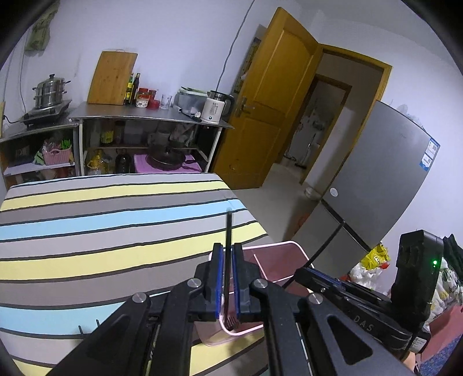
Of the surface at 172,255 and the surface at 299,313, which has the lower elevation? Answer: the surface at 172,255
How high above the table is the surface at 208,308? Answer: around 22.4 cm
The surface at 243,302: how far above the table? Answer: around 22.9 cm
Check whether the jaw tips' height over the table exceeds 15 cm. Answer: yes
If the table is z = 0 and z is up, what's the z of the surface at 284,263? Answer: around 11.0 cm
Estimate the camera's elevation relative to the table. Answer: around 30.1 cm
